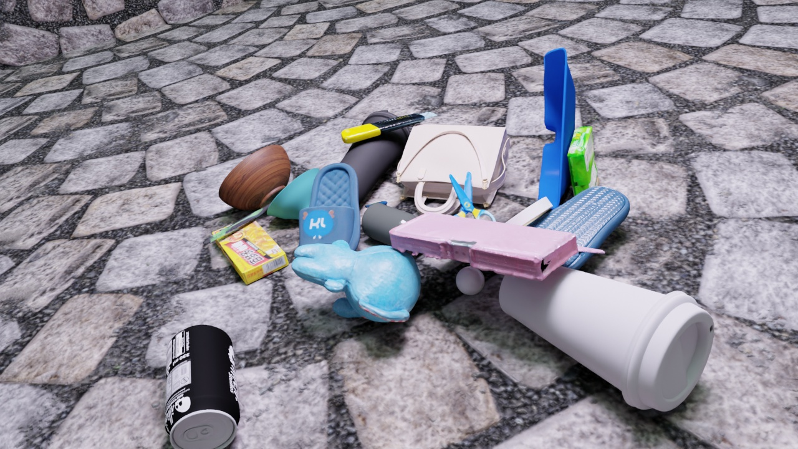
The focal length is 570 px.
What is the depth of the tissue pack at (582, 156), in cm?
96.5
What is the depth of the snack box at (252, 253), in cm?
95.3
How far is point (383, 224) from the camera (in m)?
0.885
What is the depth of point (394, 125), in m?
1.050
